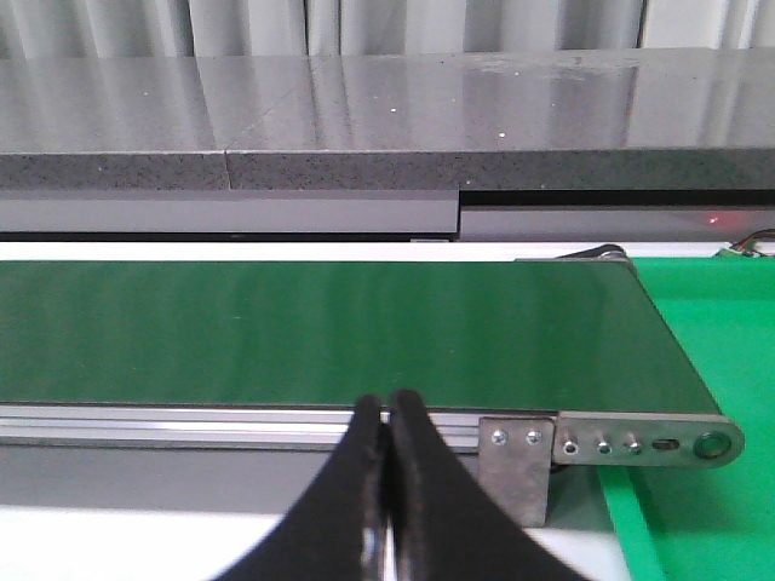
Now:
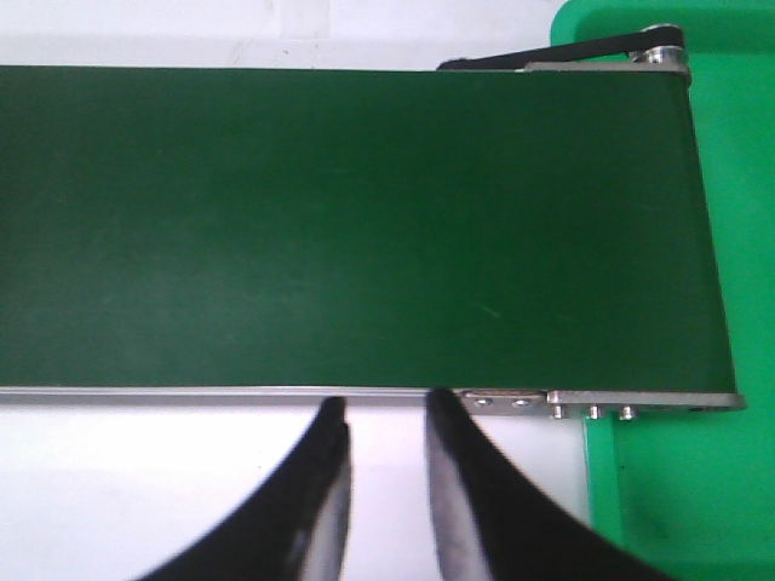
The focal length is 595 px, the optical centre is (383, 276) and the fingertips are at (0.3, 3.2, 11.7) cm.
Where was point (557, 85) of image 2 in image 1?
[535, 266]
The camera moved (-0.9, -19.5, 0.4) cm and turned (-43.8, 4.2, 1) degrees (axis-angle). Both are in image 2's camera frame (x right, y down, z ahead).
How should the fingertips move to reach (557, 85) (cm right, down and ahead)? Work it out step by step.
Same point in image 1: (535, 266)
Lens distortion: small
Without the rotation = (535, 266) rotated by (43.8, -4.2, -1) degrees = (533, -311)
Parallax in y = -311 - 85 = -396 px
Pixels from centre = -311 - 276 = -587 px
Depth = (focal length · move down - pixels from centre · move ahead) / parallax = (595 · (-19.5) - (-587) · 0.4) / (-396) = (-11602.5 - (-234.8)) / (-396) = -11367.7 / (-396) = 28.7 cm
Right of the camera = (x - centre x) · depth / focal length = (557 - 383) · 28.7 / 595 = 8.4 cm
Down from the camera = (y - centre y) · depth / focal length = (85 - 276) · 28.7 / 595 = -9.2 cm
Offset = (right, down, depth) - fingertips = (8.4, -9.2, 28.7) - (0.3, 3.2, 11.7) = (8.1, -12.4, 17.0) cm
Would the fingertips close on that exact spot? no
